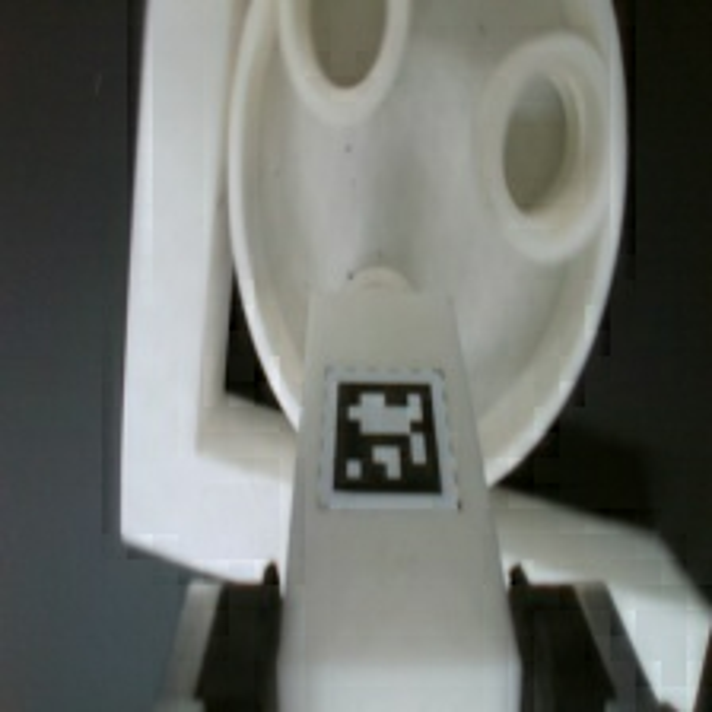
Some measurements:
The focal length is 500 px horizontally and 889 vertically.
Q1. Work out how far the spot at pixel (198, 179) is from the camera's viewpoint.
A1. Approx. 0.131 meters

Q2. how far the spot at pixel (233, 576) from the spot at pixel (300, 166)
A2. Approx. 0.071 meters

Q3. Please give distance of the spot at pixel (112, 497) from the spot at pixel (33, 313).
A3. Approx. 0.043 meters

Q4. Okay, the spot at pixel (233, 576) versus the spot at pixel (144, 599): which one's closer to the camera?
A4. The spot at pixel (233, 576)

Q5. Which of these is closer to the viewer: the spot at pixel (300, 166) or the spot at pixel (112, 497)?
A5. The spot at pixel (300, 166)

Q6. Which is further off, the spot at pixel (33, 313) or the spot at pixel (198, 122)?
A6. The spot at pixel (33, 313)

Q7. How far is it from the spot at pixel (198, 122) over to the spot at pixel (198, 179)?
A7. Approx. 0.008 meters

